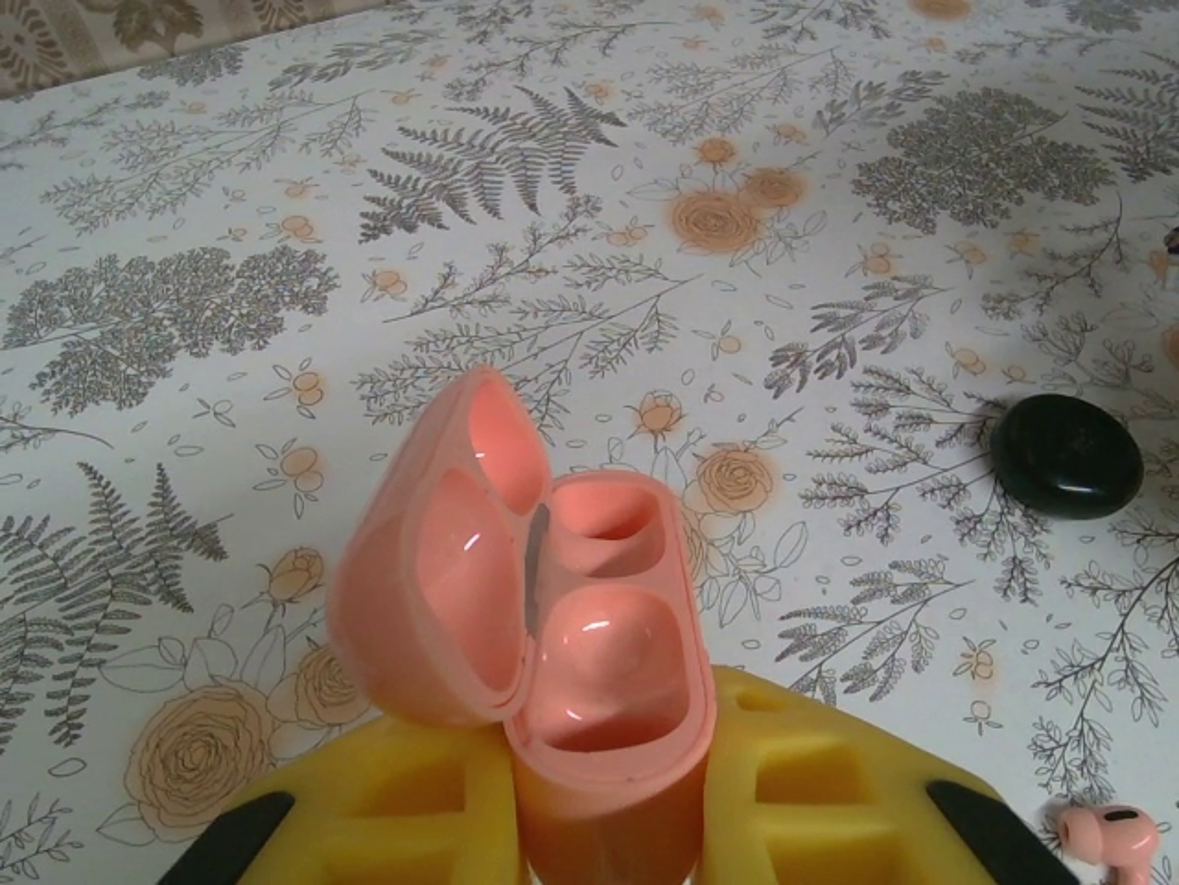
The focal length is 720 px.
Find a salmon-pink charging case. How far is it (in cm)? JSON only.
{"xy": [513, 598], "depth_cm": 7.7}
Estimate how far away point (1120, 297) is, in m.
0.32
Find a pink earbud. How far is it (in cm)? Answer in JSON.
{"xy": [1115, 837], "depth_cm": 18.7}
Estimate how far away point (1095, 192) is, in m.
0.36
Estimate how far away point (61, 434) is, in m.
0.26
